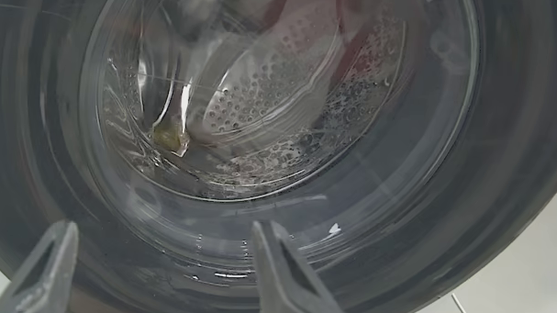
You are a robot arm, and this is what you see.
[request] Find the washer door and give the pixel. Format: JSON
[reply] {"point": [279, 82]}
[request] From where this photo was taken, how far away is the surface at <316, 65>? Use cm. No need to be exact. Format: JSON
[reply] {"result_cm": 39}
